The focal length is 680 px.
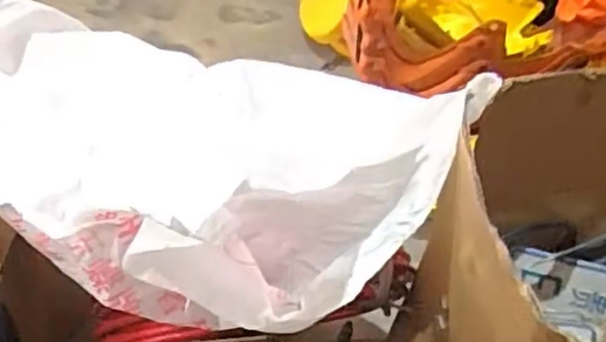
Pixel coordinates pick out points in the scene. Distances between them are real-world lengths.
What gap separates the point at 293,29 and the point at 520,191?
1.026 metres

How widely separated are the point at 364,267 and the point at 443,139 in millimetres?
128

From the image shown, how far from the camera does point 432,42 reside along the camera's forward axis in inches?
50.87

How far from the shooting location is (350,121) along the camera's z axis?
2.156 ft

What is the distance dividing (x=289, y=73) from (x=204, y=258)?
0.771ft

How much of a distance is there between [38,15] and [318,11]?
1.034 metres

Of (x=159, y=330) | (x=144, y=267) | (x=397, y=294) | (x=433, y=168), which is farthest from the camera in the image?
(x=397, y=294)

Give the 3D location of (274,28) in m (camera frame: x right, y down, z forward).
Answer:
(-0.081, -0.347, 1.709)

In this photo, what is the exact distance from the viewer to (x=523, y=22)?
1410 mm

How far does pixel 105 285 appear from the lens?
0.581m

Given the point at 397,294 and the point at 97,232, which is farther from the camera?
the point at 397,294

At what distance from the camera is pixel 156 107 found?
0.589 meters

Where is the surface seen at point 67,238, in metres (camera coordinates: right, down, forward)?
(-0.206, 0.058, 0.564)

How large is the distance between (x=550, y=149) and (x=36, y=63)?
53.0 centimetres

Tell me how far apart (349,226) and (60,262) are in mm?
277

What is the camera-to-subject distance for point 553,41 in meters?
1.380

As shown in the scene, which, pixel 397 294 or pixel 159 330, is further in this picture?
pixel 397 294

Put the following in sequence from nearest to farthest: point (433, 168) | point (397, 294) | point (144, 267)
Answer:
point (144, 267) → point (433, 168) → point (397, 294)

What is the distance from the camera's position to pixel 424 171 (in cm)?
60.1

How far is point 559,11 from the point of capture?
1417 mm

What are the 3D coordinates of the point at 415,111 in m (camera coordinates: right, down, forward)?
(0.095, -0.051, 0.641)

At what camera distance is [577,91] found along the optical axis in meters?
0.696
